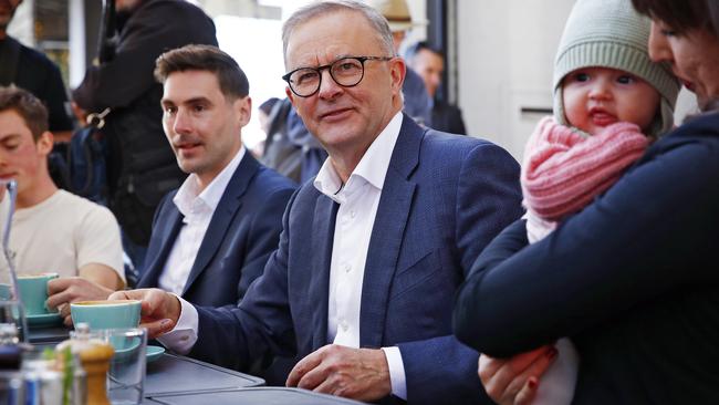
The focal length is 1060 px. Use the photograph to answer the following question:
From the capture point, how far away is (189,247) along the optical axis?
9.97 feet

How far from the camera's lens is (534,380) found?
1503 mm

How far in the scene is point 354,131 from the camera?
2.29 m

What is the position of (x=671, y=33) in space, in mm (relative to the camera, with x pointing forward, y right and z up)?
(1438, 424, 229)

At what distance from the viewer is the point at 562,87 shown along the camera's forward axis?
1.68 meters

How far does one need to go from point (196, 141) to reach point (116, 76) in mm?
832

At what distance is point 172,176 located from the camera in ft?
12.7

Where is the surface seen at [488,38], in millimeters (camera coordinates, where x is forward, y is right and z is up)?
(6938, 844, 1076)

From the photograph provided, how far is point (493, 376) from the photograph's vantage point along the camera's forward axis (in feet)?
5.12

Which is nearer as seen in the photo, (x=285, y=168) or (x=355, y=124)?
(x=355, y=124)

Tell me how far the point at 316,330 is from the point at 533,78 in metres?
4.87

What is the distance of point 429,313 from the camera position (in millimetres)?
2076

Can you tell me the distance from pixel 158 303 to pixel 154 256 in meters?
1.02

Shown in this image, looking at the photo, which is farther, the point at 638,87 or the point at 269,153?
the point at 269,153

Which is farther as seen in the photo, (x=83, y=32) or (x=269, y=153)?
(x=83, y=32)

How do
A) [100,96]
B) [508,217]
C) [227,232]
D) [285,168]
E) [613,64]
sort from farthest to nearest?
[285,168]
[100,96]
[227,232]
[508,217]
[613,64]

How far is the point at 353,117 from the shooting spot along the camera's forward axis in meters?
2.30

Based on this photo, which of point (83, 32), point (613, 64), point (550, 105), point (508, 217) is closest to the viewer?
point (613, 64)

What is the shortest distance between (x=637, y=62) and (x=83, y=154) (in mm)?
2676

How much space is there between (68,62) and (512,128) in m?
4.98

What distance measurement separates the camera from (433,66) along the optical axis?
247 inches

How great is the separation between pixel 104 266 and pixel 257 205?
68cm

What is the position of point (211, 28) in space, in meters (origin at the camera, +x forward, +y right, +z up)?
(3.98, -0.55, 0.65)
